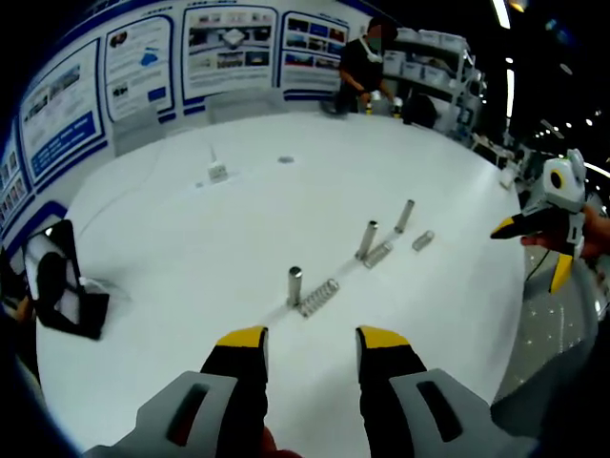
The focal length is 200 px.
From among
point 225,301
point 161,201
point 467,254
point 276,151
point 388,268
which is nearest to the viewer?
point 225,301

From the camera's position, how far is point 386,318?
0.647 ft

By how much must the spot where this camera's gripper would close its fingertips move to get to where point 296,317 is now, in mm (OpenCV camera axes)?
(-15, 27, 79)

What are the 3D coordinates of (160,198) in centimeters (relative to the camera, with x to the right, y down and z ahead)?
(-29.6, -7.0, 32.3)

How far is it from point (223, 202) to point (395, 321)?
0.312 m

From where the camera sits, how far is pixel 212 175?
0.348 meters

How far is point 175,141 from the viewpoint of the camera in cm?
60.4

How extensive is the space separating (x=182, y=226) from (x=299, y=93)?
2337 millimetres

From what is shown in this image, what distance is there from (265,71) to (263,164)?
1.904m

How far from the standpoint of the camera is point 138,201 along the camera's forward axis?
31.4 centimetres

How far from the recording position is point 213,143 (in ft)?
1.816

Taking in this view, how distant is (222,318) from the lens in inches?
7.22

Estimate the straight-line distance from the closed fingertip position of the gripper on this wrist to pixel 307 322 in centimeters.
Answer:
8.2

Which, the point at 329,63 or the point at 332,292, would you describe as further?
the point at 329,63

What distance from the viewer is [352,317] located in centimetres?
19.8

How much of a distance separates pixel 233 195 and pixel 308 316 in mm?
251

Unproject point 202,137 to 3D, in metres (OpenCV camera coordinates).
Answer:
(-0.389, -0.353, 0.612)

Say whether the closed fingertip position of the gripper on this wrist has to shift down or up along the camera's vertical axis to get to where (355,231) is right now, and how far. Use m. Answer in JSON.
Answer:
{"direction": "up", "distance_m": 0.062}

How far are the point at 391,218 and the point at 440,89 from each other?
7.431 ft

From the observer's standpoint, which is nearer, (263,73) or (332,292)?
(332,292)

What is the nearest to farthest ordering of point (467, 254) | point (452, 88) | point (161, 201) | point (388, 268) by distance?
1. point (388, 268)
2. point (467, 254)
3. point (161, 201)
4. point (452, 88)

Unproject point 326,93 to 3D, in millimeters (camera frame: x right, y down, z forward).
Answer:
(232, -1792, 2125)

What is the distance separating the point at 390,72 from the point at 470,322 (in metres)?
2.911

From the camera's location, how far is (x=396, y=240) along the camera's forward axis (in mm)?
289

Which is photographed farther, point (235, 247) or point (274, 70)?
point (274, 70)

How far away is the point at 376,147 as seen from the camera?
62.0 centimetres

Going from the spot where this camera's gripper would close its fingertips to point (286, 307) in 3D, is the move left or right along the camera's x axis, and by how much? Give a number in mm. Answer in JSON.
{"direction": "left", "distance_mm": 26}
